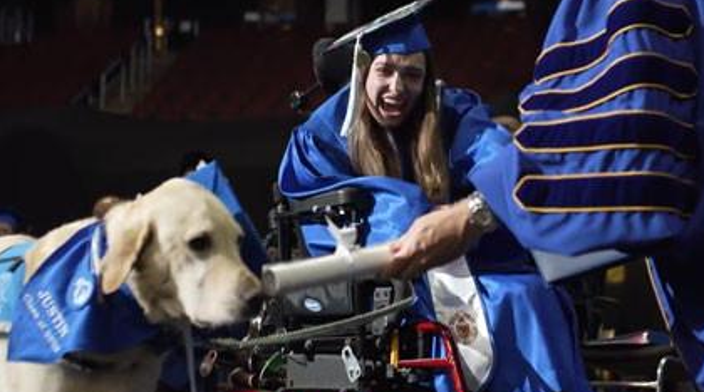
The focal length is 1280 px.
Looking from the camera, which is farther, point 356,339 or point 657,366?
point 657,366

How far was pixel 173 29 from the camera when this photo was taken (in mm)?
27169

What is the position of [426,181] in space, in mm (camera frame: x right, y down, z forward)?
(248, -47, 4259)

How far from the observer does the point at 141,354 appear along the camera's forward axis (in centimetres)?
340

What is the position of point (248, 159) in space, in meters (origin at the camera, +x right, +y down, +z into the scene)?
(-1.37, -0.48, 17.19)

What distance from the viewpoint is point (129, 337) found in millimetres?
3266

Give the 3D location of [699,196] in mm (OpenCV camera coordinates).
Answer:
(491, 2, 1792)

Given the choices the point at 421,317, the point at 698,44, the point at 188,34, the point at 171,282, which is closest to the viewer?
the point at 698,44

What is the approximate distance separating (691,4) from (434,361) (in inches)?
83.9

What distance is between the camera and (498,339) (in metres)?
3.73

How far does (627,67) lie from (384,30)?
99.2 inches

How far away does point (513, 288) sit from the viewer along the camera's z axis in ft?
12.4

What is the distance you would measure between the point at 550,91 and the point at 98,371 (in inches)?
72.3

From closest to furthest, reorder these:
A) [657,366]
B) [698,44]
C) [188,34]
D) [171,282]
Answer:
[698,44] → [171,282] → [657,366] → [188,34]

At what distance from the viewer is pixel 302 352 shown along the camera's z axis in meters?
4.42

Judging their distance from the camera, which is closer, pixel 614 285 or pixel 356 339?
pixel 356 339

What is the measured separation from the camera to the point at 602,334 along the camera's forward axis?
327 inches

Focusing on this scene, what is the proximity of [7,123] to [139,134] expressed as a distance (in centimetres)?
196

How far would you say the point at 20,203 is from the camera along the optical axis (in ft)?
58.1

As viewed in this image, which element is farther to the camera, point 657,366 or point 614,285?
point 614,285

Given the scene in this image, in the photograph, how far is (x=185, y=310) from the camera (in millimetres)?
3173

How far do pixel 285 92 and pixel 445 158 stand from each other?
16.5 metres

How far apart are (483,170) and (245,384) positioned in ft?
9.46
